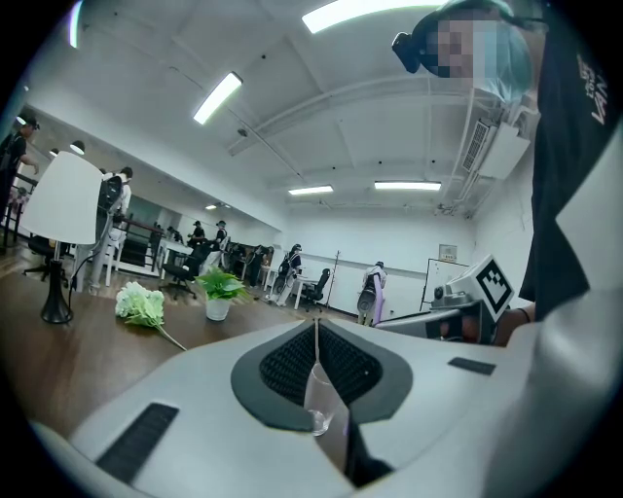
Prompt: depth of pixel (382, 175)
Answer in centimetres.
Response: 273.2 centimetres.

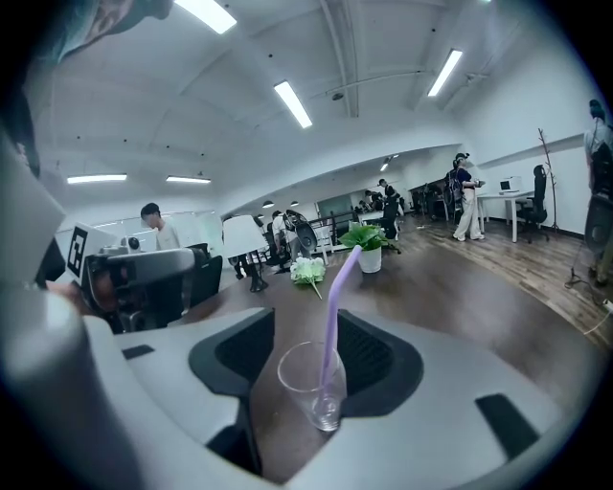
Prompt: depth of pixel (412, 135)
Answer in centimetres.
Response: 269.0 centimetres.

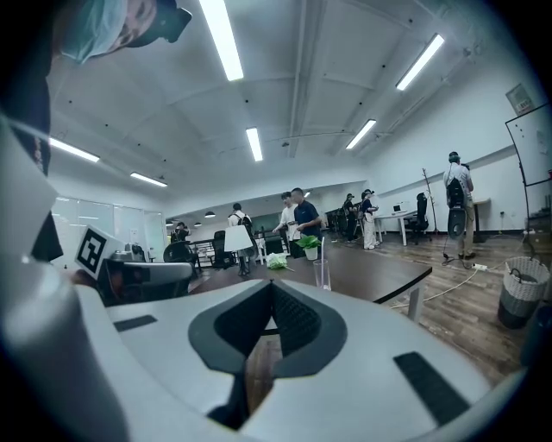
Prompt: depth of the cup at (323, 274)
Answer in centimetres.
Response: 49.5 centimetres.

